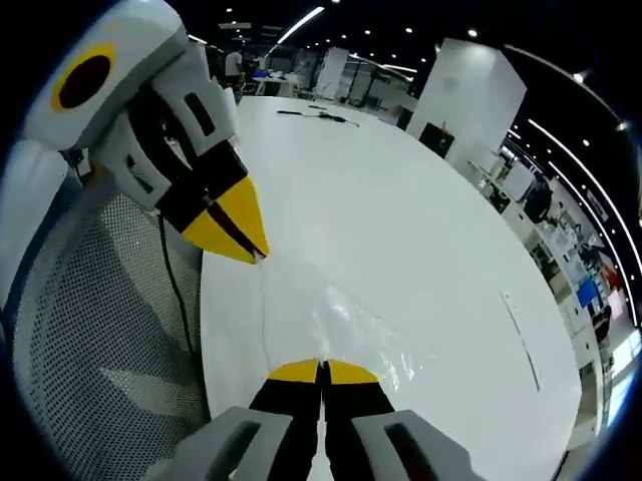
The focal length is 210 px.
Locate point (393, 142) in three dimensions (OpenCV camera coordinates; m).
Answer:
(0.367, -0.575, 0.924)

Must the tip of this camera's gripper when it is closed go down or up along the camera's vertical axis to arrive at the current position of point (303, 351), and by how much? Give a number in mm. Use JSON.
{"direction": "down", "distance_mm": 45}

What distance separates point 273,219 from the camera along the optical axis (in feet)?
1.076

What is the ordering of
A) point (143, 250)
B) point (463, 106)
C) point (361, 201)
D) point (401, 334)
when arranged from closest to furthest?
point (143, 250)
point (401, 334)
point (361, 201)
point (463, 106)

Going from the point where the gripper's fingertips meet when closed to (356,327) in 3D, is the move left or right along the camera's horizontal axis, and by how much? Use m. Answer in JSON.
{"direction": "right", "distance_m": 0.030}

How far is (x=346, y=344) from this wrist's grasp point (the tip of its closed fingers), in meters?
0.106

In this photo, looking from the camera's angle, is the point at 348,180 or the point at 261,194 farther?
the point at 348,180

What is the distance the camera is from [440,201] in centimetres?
57.3

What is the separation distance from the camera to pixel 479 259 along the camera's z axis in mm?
428

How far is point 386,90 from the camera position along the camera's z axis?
3593 mm

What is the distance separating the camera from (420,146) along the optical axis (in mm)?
1109

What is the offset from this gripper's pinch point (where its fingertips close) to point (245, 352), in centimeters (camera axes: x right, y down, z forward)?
(-9.0, 4.5, 6.4)

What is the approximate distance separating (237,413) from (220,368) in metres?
0.157

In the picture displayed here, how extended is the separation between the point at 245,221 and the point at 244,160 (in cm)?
40.7

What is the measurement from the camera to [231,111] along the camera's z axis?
3.22 inches

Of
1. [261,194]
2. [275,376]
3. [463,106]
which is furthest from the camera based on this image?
[463,106]

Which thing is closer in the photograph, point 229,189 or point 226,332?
point 229,189

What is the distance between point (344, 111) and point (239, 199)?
58.96 inches

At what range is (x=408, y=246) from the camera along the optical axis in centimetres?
37.3

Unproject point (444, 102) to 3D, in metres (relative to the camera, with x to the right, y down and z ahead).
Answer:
(1.402, -1.741, 1.626)

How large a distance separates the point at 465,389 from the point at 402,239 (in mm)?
288

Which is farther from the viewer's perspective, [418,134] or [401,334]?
[418,134]

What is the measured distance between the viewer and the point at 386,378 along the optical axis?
207 mm

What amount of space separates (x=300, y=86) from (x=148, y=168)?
5.227 m

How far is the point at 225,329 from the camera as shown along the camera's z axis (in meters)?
0.201

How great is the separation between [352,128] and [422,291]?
880mm

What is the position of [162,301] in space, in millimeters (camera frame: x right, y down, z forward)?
(-173, 50, 178)
